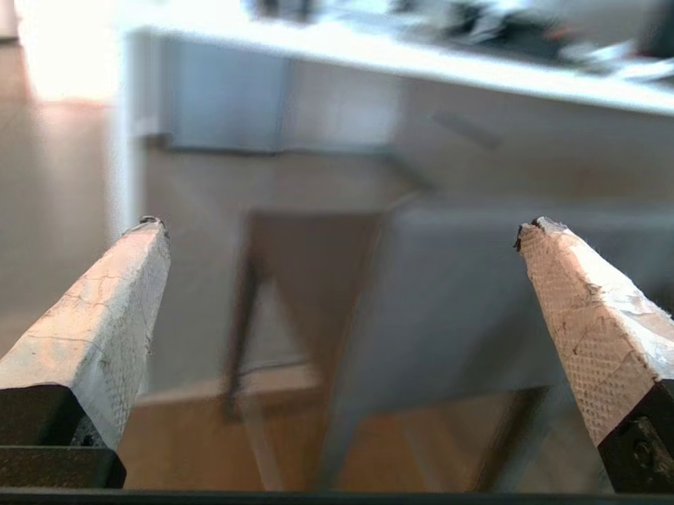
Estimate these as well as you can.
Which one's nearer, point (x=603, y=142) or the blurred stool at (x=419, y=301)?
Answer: blurred stool at (x=419, y=301)
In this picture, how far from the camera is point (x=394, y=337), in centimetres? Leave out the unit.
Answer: 43.3
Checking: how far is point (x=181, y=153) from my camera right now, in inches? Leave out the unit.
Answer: 92.4
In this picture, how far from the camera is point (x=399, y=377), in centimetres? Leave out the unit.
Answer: 47.5
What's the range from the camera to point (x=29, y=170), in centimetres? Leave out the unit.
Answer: 183.5
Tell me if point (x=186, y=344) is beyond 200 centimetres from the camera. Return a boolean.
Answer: false
